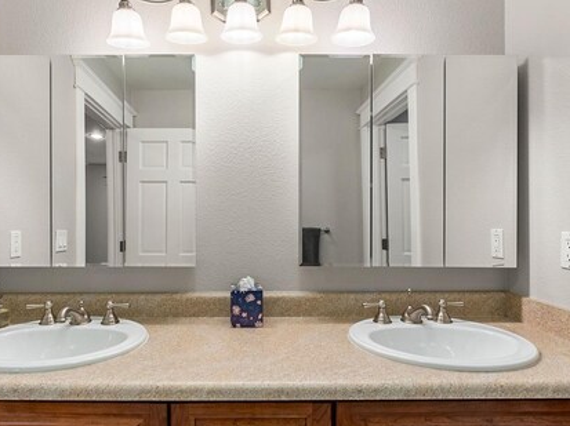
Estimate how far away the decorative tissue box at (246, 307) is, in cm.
149.1
